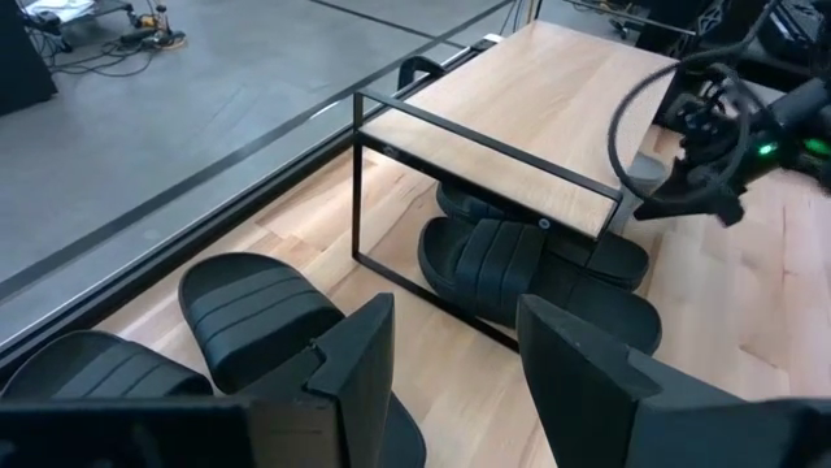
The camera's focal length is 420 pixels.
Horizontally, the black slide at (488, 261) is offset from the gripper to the right.
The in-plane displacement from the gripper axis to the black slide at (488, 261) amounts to 5.2 cm to the right and 9.6 cm down.
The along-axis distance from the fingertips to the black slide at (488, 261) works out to 25.9 cm.
